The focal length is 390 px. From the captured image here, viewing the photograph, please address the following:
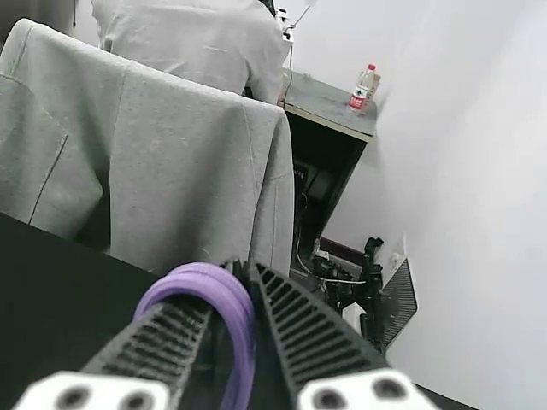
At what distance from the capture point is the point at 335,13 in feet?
5.382

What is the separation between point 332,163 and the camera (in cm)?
179.7

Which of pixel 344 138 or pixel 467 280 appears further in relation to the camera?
pixel 344 138

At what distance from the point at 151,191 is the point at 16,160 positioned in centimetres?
25.5

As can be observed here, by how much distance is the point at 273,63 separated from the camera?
0.894m

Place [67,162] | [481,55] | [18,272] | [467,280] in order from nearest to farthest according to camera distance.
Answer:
[18,272] < [67,162] < [467,280] < [481,55]

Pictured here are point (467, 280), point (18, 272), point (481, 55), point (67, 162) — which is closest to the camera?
point (18, 272)

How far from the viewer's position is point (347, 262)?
186.3 centimetres

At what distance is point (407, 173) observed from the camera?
1688 millimetres

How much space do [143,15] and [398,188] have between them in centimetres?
128.5

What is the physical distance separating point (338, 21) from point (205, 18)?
1.027m

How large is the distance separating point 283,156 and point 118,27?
18.97 inches

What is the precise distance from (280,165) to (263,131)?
0.238 feet

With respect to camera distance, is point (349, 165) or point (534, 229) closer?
point (534, 229)

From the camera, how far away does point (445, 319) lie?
104.6 cm

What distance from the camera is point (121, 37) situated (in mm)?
828

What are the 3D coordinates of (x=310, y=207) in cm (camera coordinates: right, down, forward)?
(21.4, 3.4, 194.5)

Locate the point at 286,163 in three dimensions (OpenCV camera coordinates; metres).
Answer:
(0.033, -0.067, 0.684)

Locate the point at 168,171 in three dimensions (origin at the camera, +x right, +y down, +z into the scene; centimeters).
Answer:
(-17.7, -5.3, 68.5)

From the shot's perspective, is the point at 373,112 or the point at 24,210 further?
the point at 373,112

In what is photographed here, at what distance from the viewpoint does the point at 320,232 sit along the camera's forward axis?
1937 mm

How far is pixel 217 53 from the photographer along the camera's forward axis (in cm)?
80.5

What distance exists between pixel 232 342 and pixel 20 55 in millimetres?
695
